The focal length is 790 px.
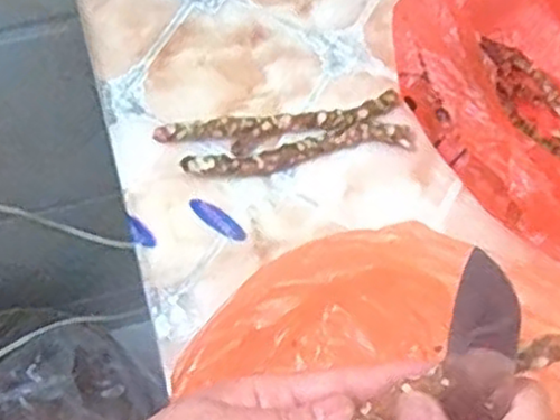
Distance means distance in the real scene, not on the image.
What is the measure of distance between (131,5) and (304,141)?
157mm

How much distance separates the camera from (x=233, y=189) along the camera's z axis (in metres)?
0.477

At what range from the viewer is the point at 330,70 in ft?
1.694

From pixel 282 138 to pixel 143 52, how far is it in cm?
11.3

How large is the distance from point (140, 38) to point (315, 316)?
0.756 feet

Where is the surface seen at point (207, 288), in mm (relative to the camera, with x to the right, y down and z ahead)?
(-41, 45, 444)

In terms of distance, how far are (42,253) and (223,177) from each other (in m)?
0.582

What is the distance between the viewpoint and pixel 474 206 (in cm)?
46.5

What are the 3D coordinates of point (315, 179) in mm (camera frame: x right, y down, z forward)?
(21, -18, 482)

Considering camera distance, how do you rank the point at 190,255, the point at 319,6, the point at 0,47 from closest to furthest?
the point at 190,255, the point at 319,6, the point at 0,47

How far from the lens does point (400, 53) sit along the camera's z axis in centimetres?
47.8

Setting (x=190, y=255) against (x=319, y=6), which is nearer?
(x=190, y=255)

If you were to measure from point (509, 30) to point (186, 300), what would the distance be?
0.882 feet

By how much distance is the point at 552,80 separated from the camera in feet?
1.646

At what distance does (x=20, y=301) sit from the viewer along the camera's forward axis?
40.24 inches

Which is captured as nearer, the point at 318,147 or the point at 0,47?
the point at 318,147

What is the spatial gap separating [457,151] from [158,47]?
20.3cm

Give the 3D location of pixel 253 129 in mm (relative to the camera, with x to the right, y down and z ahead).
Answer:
(-16, -48, 484)

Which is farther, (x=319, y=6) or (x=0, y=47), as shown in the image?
(x=0, y=47)

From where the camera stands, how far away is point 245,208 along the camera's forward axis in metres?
0.472

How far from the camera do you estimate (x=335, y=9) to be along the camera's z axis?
1.757 ft

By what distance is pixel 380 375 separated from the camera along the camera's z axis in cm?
31.4

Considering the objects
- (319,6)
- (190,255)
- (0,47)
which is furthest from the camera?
(0,47)
